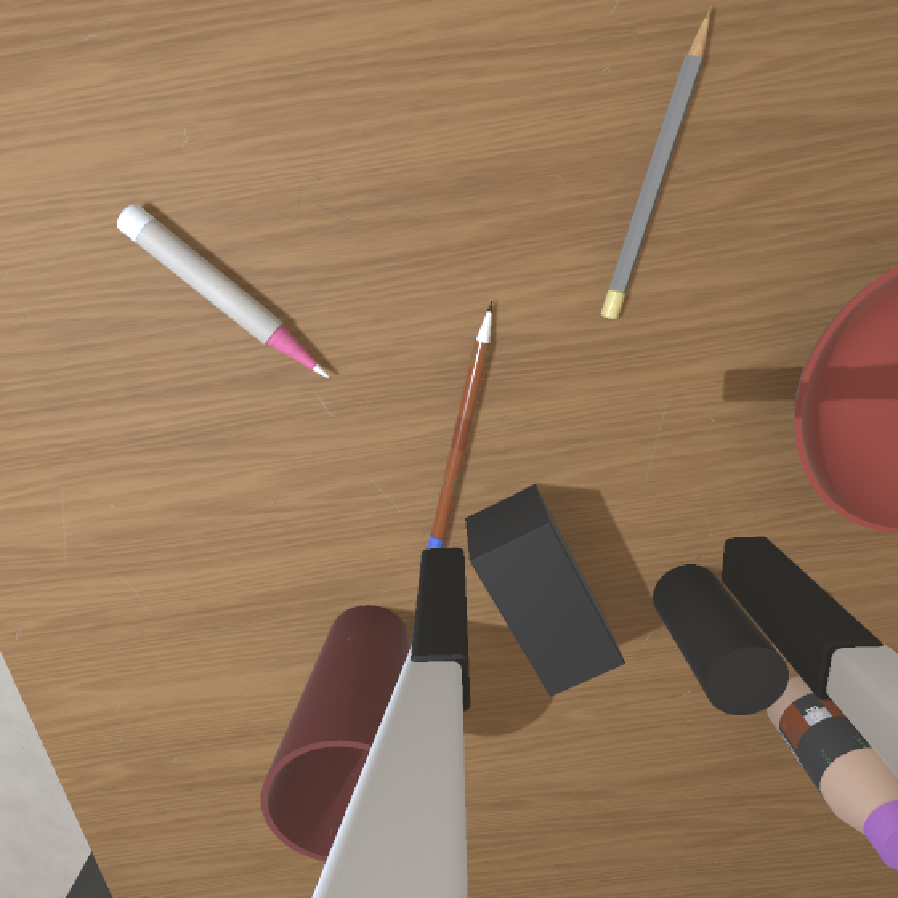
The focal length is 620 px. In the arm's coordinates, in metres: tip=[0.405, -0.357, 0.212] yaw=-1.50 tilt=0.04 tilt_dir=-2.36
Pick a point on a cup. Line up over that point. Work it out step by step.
Cup: pixel (334, 719)
Where the gripper would land: (507, 384)
Error right in the image ~ -0.086 m
Error up in the image ~ -0.117 m
Image right, in the arm's axes = (cos(yaw), sin(yaw)) = (cos(-1.50), sin(-1.50)) = (0.071, -0.997)
Image up, in the arm's axes = (-sin(yaw), cos(yaw)) = (0.997, 0.071)
Move = error right * image right + error up * image up = -0.086 * (0.071, -0.997) + (-0.117) * (0.997, 0.071) = (-0.123, 0.077) m
Goal = tip + move = (0.405, -0.357) + (-0.123, 0.077) = (0.282, -0.280) m
Distance to move = sqrt((-0.123)**2 + 0.077**2) = 0.145 m
Lined up before moving (within 0.02 m)? 0.145 >= 0.02, so no
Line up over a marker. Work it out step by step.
Marker: pixel (212, 284)
Where the gripper would land: (507, 384)
Error right in the image ~ -0.137 m
Error up in the image ~ 0.057 m
Image right, in the arm's axes = (cos(yaw), sin(yaw)) = (cos(-1.50), sin(-1.50)) = (0.071, -0.997)
Image up, in the arm's axes = (-sin(yaw), cos(yaw)) = (0.997, 0.071)
Move = error right * image right + error up * image up = -0.137 * (0.071, -0.997) + 0.057 * (0.997, 0.071) = (0.047, 0.141) m
Goal = tip + move = (0.405, -0.357) + (0.047, 0.141) = (0.452, -0.216) m
Distance to move = sqrt(0.047**2 + 0.141**2) = 0.149 m
Lined up before moving (within 0.02 m)? 0.149 >= 0.02, so no
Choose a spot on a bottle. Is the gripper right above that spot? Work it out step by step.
Bottle: pixel (841, 765)
Where the gripper would land: (507, 384)
Error right in the image ~ 0.166 m
Error up in the image ~ -0.195 m
Image right, in the arm's axes = (cos(yaw), sin(yaw)) = (cos(-1.50), sin(-1.50)) = (0.071, -0.997)
Image up, in the arm's axes = (-sin(yaw), cos(yaw)) = (0.997, 0.071)
Move = error right * image right + error up * image up = 0.166 * (0.071, -0.997) + (-0.195) * (0.997, 0.071) = (-0.183, -0.179) m
Goal = tip + move = (0.405, -0.357) + (-0.183, -0.179) = (0.222, -0.536) m
Distance to move = sqrt((-0.183)**2 + (-0.179)**2) = 0.256 m
Lined up (within 0.02 m)? 0.256 >= 0.02, so no
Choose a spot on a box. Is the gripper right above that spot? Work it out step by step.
Box: pixel (541, 590)
Where the gripper would land: (507, 384)
Error right in the image ~ 0.010 m
Error up in the image ~ -0.091 m
Image right, in the arm's axes = (cos(yaw), sin(yaw)) = (cos(-1.50), sin(-1.50)) = (0.071, -0.997)
Image up, in the arm's axes = (-sin(yaw), cos(yaw)) = (0.997, 0.071)
Move = error right * image right + error up * image up = 0.010 * (0.071, -0.997) + (-0.091) * (0.997, 0.071) = (-0.090, -0.016) m
Goal = tip + move = (0.405, -0.357) + (-0.090, -0.016) = (0.315, -0.373) m
Distance to move = sqrt((-0.090)**2 + (-0.016)**2) = 0.091 m
Lined up (within 0.02 m)? 0.091 >= 0.02, so no
